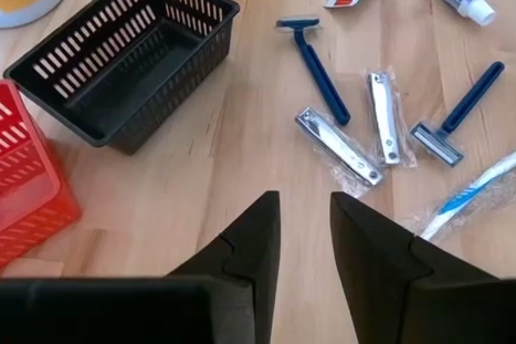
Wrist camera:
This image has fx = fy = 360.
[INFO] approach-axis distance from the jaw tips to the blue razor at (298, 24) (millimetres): 252
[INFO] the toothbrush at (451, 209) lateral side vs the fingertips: right
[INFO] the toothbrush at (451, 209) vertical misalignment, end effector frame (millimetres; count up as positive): -69
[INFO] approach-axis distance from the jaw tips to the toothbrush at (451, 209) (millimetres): 122
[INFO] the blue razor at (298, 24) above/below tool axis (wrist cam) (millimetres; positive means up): 50
